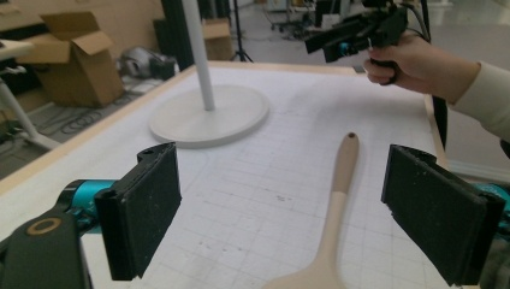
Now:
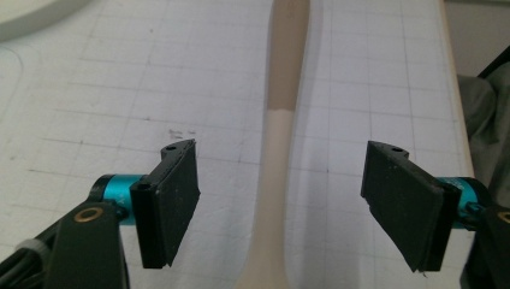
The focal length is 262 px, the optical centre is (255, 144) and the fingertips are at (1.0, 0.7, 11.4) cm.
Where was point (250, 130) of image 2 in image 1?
[321, 202]
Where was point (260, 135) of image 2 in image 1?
[327, 205]
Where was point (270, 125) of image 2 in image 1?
[332, 199]
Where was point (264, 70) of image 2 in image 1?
[331, 175]
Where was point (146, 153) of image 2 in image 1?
[264, 204]
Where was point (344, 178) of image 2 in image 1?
[376, 234]
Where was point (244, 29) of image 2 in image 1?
[322, 158]
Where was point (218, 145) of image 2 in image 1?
[303, 206]
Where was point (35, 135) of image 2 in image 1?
[210, 187]
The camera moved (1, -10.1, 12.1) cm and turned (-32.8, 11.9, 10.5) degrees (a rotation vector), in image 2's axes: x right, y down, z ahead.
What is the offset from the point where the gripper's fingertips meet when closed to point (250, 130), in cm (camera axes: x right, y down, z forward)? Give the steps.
Same point in image 1: (321, 202)
Lens distortion: small
Without the rotation = (321, 202) rotated by (32.8, -11.9, -10.5) degrees = (261, 39)
Parallax in y = 39 - 130 = -91 px
Pixels from centre = 39 - 144 = -105 px
Depth = (focal length * move down - pixels from centre * move ahead) / parallax = (262 * (-10.1) - (-105) * 12.1) / (-91) = (-2646.2 - (-1270.5)) / (-91) = -1375.7 / (-91) = 15.1 cm
Right of the camera = (x - centre x) * depth / focal length = (250 - 255) * 15.1 / 262 = -0.3 cm
Down from the camera = (y - centre y) * depth / focal length = (130 - 144) * 15.1 / 262 = -0.8 cm
Offset = (right, down, depth) - fingertips = (-0.3, -0.8, 15.1) - (1.0, 0.7, 11.4) = (-1.3, -1.5, 3.7) cm
Is that point where the fingertips would close? no
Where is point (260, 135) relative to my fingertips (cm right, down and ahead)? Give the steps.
Same point in image 1: (327, 205)
Lens distortion: small
Without the rotation = (327, 205) rotated by (32.8, -11.9, -10.5) degrees = (267, 41)
Parallax in y = 41 - 135 = -94 px
Pixels from centre = 41 - 144 = -103 px
Depth = (focal length * move down - pixels from centre * move ahead) / parallax = (262 * (-10.1) - (-103) * 12.1) / (-94) = (-2646.2 - (-1246.3)) / (-94) = -1399.9 / (-94) = 14.9 cm
Right of the camera = (x - centre x) * depth / focal length = (260 - 255) * 14.9 / 262 = 0.3 cm
Down from the camera = (y - centre y) * depth / focal length = (135 - 144) * 14.9 / 262 = -0.5 cm
Offset = (right, down, depth) - fingertips = (0.3, -0.5, 14.9) - (1.0, 0.7, 11.4) = (-0.7, -1.2, 3.5) cm
Is that point where the fingertips would close? no
